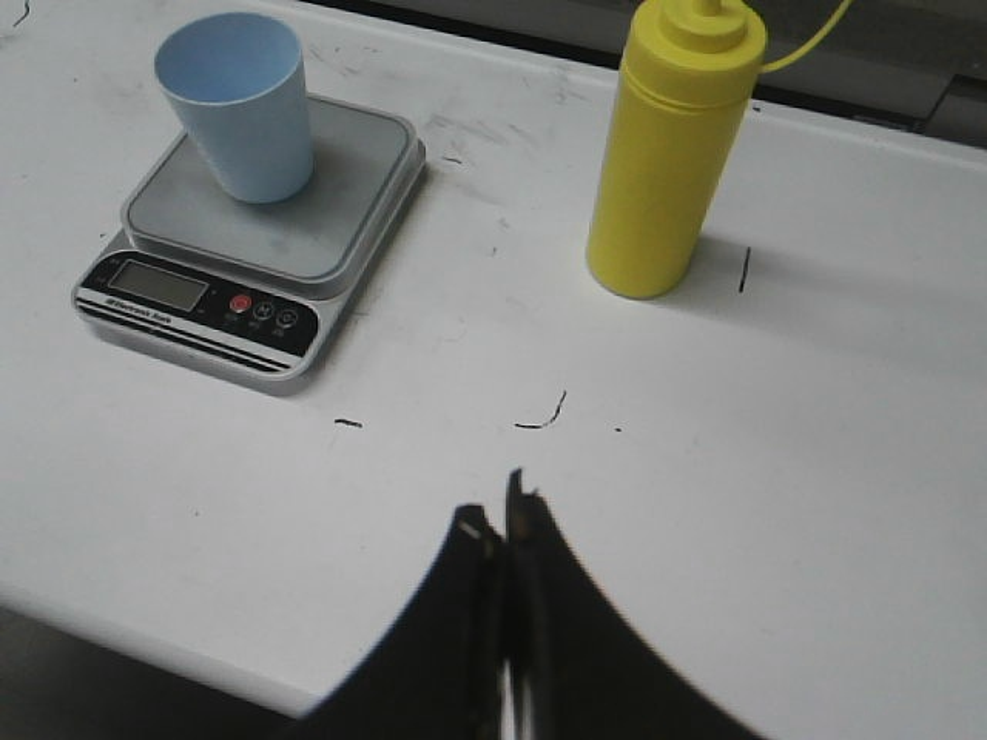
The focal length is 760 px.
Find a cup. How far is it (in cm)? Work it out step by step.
Pixel: (232, 70)
Opposite edges: (190, 138), (302, 73)
Size in pixels = √((302 − 190)² + (138 − 73)²) = 129 px
Real size ≈ 7.0 cm
Depth = focal length × real size ÷ size in pixels = 760 × 7.0 ÷ 129 = 41.2 cm
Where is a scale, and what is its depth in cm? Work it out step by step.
Pixel: (213, 284)
Opposite edges: (149, 172), (359, 286)
Size in pixels = √((359 − 149)² + (286 − 172)²) = 239 px
Real size ≈ 14.9 cm
Depth = focal length × real size ÷ size in pixels = 760 × 14.9 ÷ 239 = 47.4 cm
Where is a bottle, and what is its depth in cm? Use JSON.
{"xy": [694, 53], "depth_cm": 33.5}
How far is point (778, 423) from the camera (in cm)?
42.2
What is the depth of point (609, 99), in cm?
56.8
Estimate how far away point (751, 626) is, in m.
0.362
